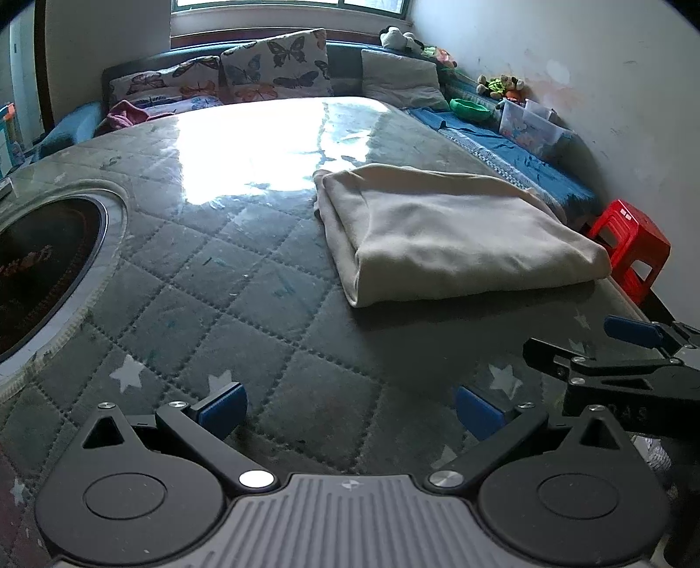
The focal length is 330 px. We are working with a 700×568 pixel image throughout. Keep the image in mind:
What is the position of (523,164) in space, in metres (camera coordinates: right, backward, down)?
(0.880, -1.402, -0.741)

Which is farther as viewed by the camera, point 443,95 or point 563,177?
point 443,95

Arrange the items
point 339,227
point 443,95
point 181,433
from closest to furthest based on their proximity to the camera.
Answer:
point 181,433 → point 339,227 → point 443,95

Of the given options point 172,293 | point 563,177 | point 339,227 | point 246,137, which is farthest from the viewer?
point 563,177

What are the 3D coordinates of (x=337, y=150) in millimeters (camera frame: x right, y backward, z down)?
(-20, -368, -193)

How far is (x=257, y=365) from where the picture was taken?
6.81 inches

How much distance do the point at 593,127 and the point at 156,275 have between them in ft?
7.222

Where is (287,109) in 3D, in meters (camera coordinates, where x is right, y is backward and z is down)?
(-0.113, -0.473, -0.339)

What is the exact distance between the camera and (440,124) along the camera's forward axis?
1553 millimetres

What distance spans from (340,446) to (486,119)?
222.0 cm

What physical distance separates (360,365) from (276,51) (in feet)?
6.177

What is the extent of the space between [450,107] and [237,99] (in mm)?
1320

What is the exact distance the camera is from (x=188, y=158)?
319mm

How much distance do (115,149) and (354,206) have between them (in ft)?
1.264

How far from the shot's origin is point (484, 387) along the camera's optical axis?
182mm

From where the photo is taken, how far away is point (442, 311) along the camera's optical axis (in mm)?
219

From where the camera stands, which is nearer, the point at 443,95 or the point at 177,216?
the point at 177,216

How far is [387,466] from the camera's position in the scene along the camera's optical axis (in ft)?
0.482

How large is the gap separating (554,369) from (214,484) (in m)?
0.184

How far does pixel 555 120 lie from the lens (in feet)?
4.717

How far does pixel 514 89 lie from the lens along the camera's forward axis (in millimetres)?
1623

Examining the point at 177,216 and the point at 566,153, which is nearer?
the point at 177,216

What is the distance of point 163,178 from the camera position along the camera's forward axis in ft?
0.939
